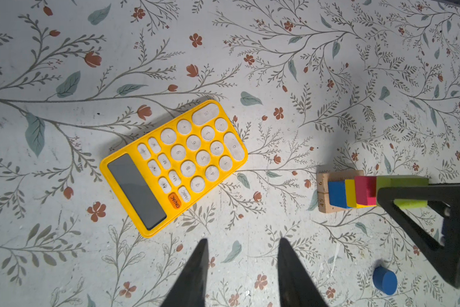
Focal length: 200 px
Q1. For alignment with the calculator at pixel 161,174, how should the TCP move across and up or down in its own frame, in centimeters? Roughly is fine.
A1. 8 cm left and 4 cm down.

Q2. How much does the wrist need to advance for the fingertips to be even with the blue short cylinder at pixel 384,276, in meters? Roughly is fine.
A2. Around 0.11 m.

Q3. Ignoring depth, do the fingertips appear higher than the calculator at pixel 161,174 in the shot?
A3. No.

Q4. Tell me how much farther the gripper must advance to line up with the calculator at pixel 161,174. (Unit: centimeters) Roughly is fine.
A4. Around 11 cm.

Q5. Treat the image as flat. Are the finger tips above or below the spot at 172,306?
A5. Above.

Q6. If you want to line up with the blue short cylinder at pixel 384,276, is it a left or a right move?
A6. Right.

